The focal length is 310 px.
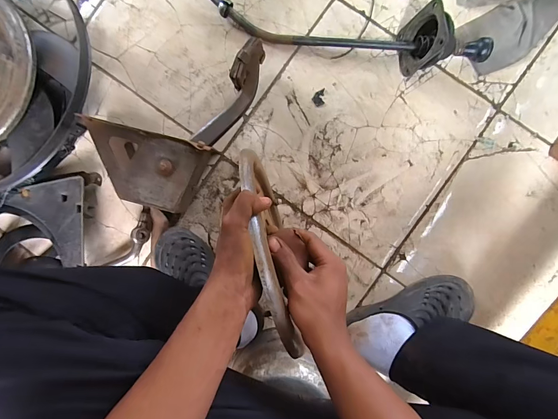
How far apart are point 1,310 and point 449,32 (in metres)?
0.706

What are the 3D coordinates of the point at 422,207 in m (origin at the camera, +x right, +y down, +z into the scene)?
(0.287, -0.003, 0.620)

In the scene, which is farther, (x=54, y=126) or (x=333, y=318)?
(x=54, y=126)

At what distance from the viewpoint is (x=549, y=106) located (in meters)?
0.607

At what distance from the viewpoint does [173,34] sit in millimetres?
611

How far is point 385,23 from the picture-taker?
0.611 meters

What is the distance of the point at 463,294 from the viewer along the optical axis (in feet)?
1.837

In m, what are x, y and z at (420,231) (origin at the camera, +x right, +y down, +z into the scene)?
(0.279, 0.044, 0.615)

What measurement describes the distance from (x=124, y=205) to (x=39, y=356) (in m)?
0.403

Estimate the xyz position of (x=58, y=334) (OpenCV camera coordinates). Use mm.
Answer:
(-196, 111, 264)

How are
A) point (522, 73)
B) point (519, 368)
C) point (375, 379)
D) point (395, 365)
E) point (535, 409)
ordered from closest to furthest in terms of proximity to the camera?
point (375, 379), point (535, 409), point (519, 368), point (395, 365), point (522, 73)

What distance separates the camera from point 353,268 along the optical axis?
61.6 centimetres

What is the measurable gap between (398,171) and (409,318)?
27.7 cm

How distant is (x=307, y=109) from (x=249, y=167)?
0.303 meters

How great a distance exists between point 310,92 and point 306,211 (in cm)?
23.8

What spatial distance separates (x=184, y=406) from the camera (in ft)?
0.885

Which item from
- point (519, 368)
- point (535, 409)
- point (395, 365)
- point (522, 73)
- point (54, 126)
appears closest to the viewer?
point (535, 409)

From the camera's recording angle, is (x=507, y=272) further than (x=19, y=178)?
Yes

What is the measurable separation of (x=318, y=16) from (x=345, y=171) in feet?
1.015

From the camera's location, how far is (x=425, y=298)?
55.1 centimetres

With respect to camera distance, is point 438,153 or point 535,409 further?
point 438,153

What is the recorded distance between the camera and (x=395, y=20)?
60.8 cm

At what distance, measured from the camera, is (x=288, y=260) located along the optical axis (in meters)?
0.344
